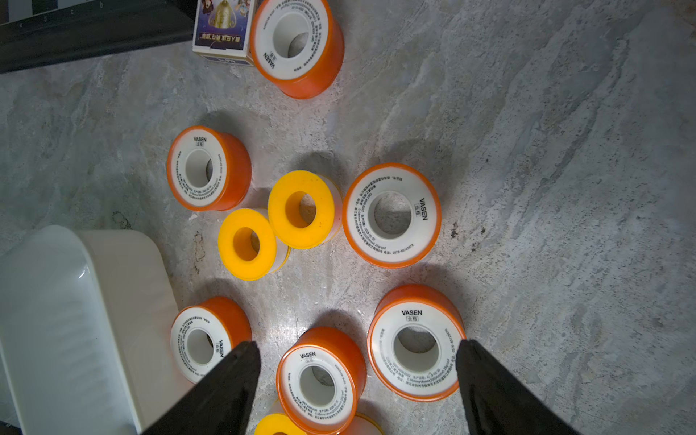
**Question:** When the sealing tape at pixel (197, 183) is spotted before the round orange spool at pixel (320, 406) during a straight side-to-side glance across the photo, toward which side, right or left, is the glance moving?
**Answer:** right

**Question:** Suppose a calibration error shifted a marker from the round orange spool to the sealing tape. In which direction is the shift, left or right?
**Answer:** left

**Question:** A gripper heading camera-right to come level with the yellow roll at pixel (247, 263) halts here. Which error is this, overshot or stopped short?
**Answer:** overshot

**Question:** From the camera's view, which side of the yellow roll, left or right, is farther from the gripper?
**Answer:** left

